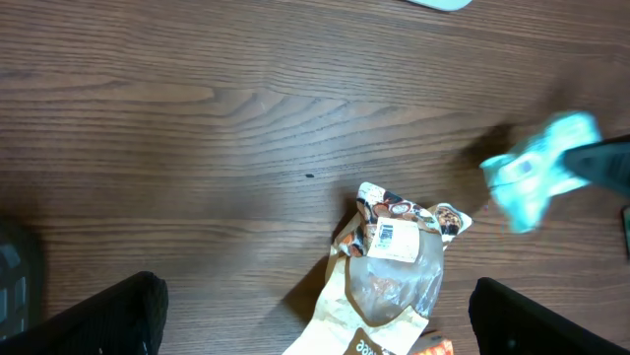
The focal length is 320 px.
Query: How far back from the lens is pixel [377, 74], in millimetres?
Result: The camera sees pixel [377, 74] at a depth of 333 mm.
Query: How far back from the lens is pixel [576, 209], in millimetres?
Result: The camera sees pixel [576, 209] at a depth of 402 mm.
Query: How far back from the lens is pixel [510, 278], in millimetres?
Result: The camera sees pixel [510, 278] at a depth of 385 mm.
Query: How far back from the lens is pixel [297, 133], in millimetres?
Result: The camera sees pixel [297, 133] at a depth of 317 mm.
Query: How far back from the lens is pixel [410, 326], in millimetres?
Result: The camera sees pixel [410, 326] at a depth of 315 mm.
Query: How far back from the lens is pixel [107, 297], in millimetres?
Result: The camera sees pixel [107, 297] at a depth of 75 mm.
